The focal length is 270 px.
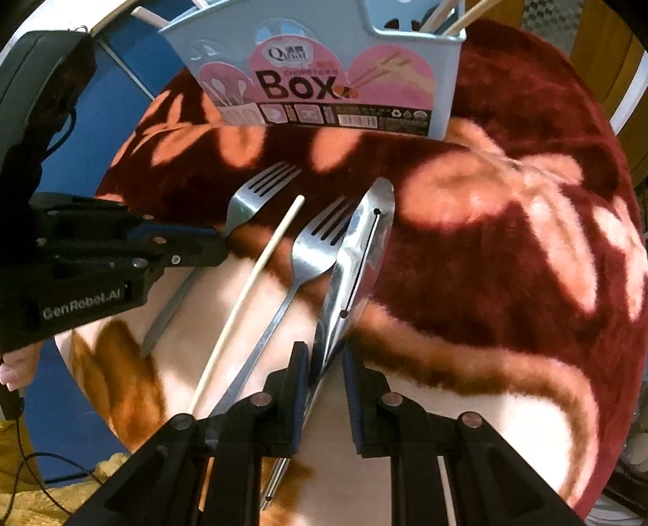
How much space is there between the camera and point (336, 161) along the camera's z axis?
15.7 cm

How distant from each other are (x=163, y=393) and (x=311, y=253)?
5.32 inches

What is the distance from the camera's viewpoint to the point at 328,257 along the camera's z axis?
12.9 centimetres

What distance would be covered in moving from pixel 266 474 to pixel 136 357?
0.126 m

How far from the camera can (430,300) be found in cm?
11.9

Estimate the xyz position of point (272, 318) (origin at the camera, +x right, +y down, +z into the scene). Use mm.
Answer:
(-27, 29, 135)

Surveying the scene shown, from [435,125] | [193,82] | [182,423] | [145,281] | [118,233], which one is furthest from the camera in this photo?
[193,82]

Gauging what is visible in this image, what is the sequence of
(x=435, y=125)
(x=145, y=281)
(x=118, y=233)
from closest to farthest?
1. (x=145, y=281)
2. (x=118, y=233)
3. (x=435, y=125)

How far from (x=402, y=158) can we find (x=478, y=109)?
9.9 centimetres

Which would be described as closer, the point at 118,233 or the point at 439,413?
the point at 439,413

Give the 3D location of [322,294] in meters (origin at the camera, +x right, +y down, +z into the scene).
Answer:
(-0.001, 0.016, 0.132)

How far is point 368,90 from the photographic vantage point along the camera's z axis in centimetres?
13.2

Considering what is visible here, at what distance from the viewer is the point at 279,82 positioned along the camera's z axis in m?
0.140

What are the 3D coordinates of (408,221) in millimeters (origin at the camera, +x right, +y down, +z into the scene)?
(45, -22, 134)

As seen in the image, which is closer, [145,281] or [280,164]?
[145,281]

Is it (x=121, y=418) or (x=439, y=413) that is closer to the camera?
(x=439, y=413)

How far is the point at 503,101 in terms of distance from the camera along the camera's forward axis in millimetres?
150

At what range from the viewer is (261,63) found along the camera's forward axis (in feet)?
0.414

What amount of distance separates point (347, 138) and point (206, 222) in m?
0.109

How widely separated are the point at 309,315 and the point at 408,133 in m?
0.135

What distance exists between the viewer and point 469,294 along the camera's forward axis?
116 millimetres

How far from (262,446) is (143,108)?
2.488 ft

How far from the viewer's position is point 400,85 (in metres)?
0.122
